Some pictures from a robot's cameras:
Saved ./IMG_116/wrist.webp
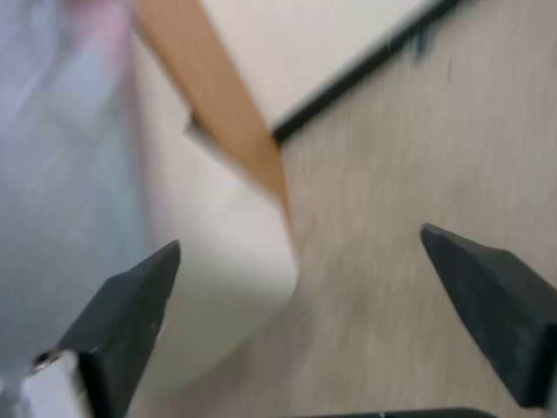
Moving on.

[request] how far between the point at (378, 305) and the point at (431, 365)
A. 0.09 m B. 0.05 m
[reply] A
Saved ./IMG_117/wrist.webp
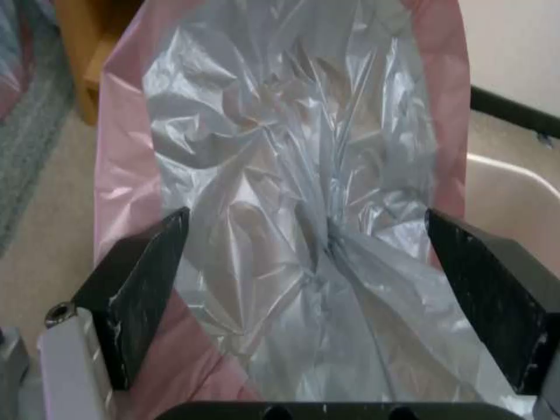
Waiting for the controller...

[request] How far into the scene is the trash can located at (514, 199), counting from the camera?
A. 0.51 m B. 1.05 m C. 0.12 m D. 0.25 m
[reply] D
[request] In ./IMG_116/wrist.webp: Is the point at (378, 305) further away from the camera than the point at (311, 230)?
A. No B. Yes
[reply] A
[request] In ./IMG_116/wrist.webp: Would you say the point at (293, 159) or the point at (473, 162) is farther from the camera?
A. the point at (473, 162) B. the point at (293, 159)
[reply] B
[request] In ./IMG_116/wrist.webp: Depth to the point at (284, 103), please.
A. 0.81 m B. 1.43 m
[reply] A
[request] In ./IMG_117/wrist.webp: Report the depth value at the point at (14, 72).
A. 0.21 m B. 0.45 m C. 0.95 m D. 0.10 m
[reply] B
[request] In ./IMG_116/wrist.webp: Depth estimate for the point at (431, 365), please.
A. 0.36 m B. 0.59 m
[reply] A
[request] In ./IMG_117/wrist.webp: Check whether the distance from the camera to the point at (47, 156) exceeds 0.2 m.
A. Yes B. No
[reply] A
